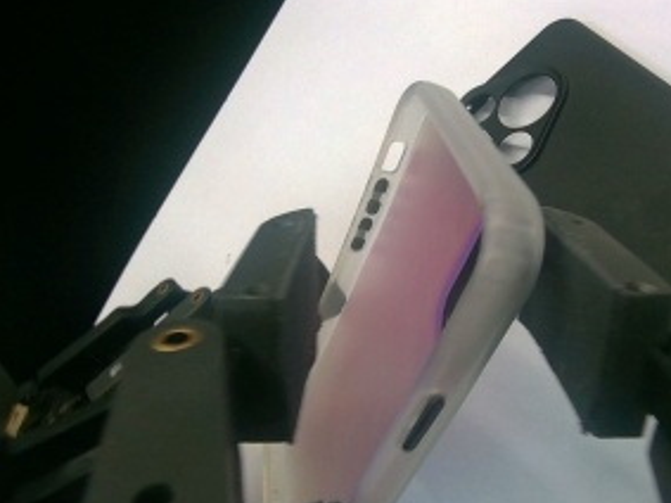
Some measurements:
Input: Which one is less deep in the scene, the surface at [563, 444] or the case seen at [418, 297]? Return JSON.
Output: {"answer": "case seen at [418, 297]"}
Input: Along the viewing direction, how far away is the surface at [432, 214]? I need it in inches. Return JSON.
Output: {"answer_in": 4.3}
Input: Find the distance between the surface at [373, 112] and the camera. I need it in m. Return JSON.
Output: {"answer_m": 0.330}
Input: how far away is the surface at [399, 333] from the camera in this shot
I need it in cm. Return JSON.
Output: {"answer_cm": 11.5}
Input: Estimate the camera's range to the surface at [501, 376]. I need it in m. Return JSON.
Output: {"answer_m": 0.200}
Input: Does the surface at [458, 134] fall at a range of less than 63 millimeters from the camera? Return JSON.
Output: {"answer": false}
